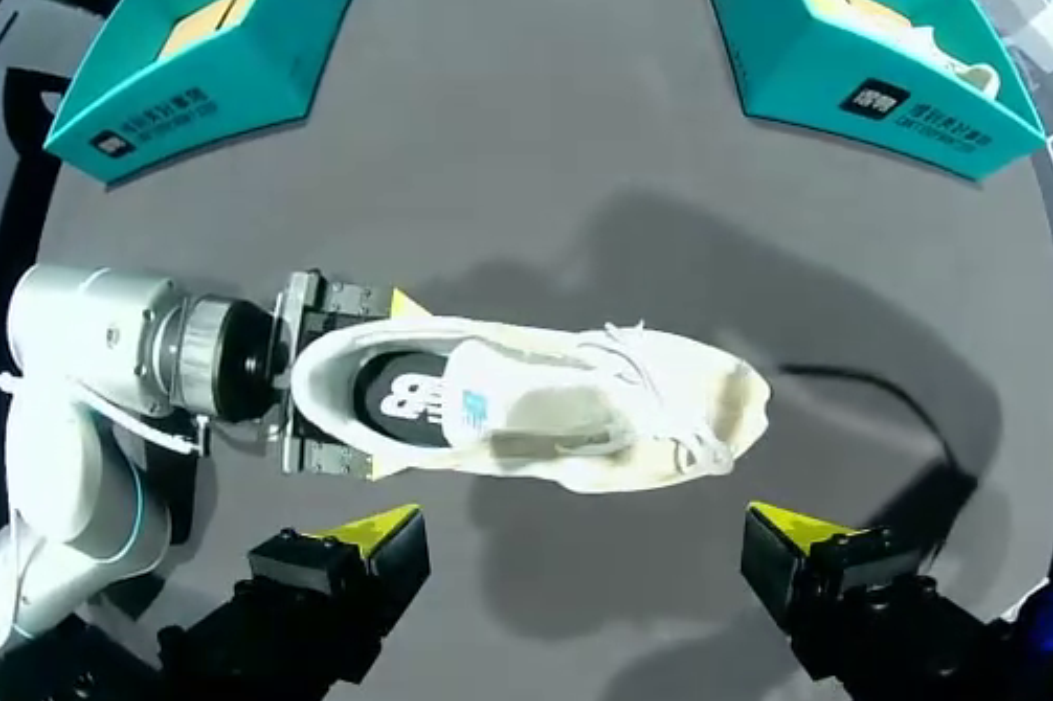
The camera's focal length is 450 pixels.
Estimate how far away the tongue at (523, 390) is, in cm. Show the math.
True span ≈ 8.5 cm
Edges: (443, 394), (602, 388)
Apparent span = √((602 - 443)² + (394 - 388)²) = 159 px
Depth = focal length × true span / apparent span = 450 × 8.5 / 159 = 24.1 cm
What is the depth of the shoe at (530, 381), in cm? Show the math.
True span ≈ 8.1 cm
Edges: (525, 475), (533, 328)
Apparent span = √((533 - 525)² + (475 - 328)²) = 147 px
Depth = focal length × true span / apparent span = 450 × 8.1 / 147 = 24.8 cm
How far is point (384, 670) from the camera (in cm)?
28.0
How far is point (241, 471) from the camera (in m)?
0.285
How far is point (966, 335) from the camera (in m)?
0.353
